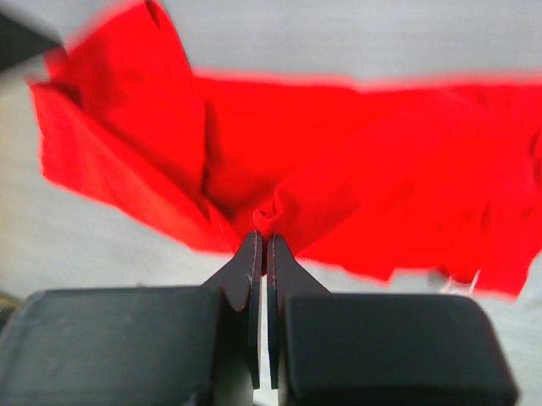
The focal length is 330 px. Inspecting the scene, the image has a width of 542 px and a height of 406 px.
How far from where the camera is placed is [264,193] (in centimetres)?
25.8

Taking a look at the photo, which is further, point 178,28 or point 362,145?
point 178,28

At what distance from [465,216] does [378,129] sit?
0.262ft

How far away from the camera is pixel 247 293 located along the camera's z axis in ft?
0.265

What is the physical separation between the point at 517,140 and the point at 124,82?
0.310 m

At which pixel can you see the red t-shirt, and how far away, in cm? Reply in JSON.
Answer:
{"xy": [364, 170], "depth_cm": 22.4}

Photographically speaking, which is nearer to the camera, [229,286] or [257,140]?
[229,286]

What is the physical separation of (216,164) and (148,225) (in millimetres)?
101

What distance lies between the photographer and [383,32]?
0.787 ft

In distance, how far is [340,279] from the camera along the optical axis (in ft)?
0.840

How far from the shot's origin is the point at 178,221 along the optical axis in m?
0.283

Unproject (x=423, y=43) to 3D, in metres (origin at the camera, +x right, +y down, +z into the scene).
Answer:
(0.106, -0.112, 0.231)

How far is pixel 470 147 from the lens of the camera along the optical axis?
21.1 cm

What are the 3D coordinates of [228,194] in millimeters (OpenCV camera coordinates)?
(-36, -7, 273)

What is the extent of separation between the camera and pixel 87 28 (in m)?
0.339

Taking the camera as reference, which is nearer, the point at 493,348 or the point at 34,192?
the point at 493,348

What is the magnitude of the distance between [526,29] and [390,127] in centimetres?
10.3

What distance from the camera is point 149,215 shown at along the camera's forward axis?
0.303m
